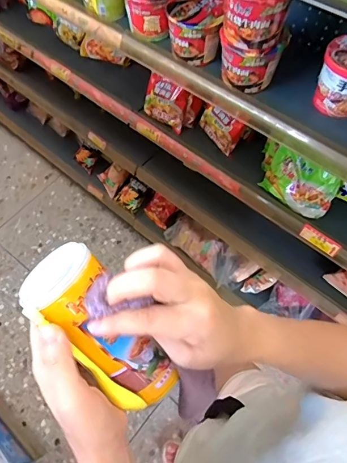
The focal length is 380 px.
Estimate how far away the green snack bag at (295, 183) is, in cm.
94.7
